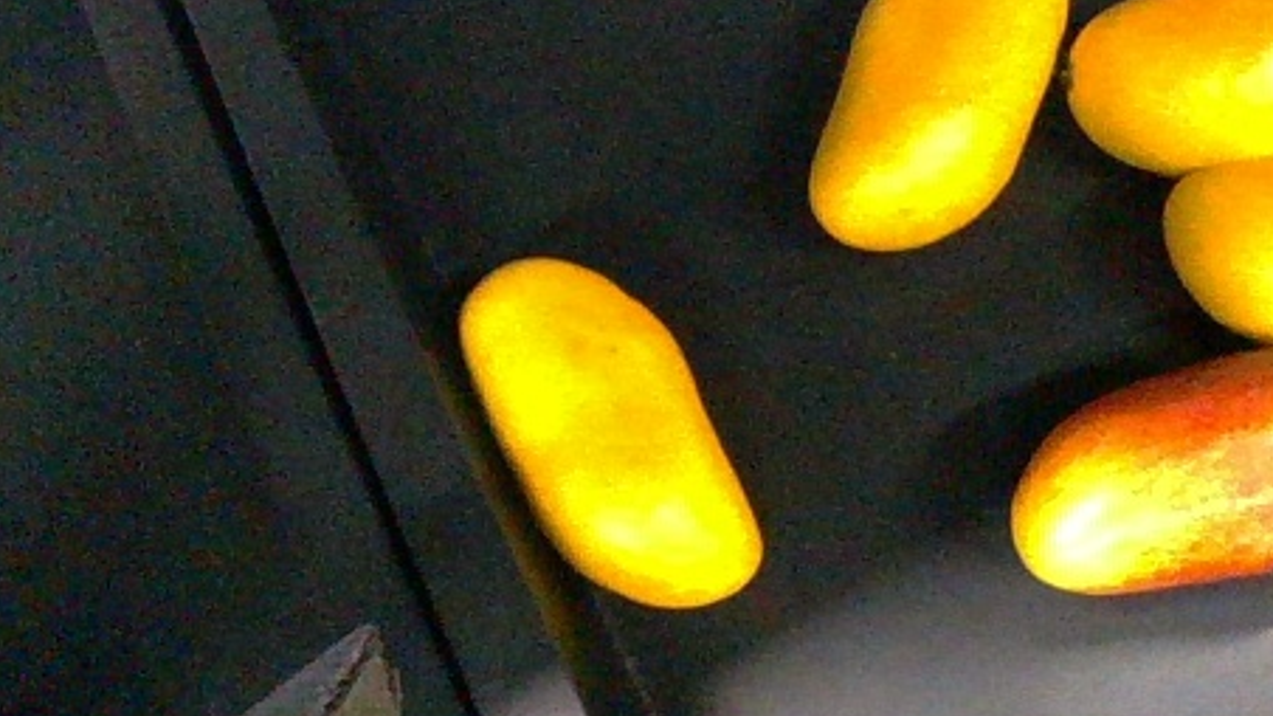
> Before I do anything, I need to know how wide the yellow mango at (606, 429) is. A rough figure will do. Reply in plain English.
For the yellow mango at (606, 429), the width is 60 mm.
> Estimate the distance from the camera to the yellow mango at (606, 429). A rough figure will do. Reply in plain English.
The range from the camera to the yellow mango at (606, 429) is 327 mm.
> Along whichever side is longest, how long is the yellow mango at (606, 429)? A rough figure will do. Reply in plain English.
The maximum extent of the yellow mango at (606, 429) is roughly 117 mm.
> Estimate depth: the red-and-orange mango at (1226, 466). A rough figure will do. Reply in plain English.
The depth of the red-and-orange mango at (1226, 466) is 291 mm.
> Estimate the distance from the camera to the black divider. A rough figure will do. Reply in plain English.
The camera sees the black divider at a depth of 343 mm.
